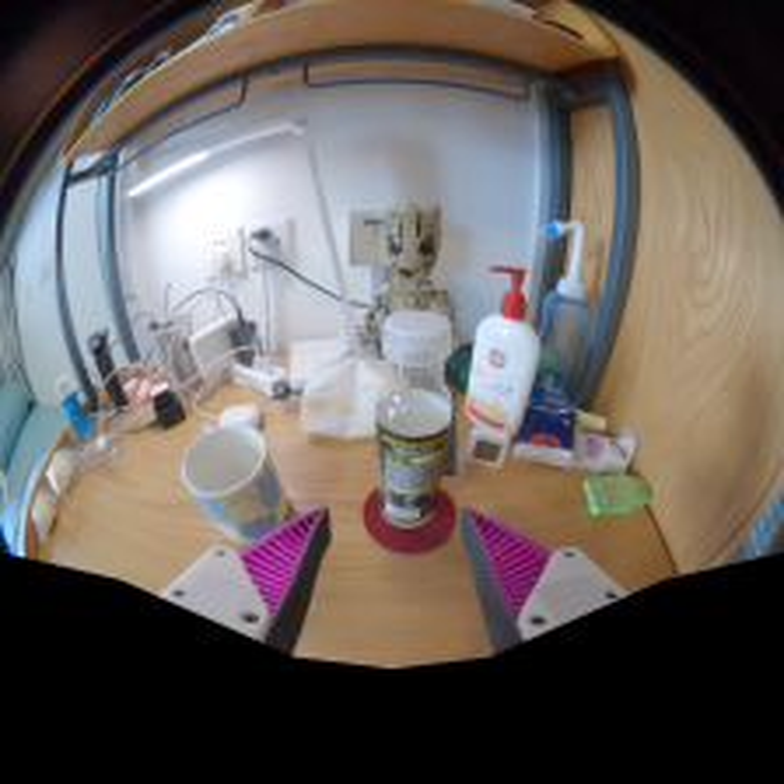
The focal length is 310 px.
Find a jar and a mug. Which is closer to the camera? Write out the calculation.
Jar: pixel (414, 414), depth ≈ 19.8 cm
Mug: pixel (229, 470), depth ≈ 27.0 cm
Compare the depths: 19.8 < 27.0
Closer to the camera: jar
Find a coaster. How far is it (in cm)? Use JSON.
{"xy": [439, 526], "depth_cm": 27.2}
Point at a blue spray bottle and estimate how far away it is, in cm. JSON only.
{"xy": [568, 313], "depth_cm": 34.0}
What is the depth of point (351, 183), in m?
0.408
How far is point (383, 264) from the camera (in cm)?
46.4
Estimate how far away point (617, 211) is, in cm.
24.8
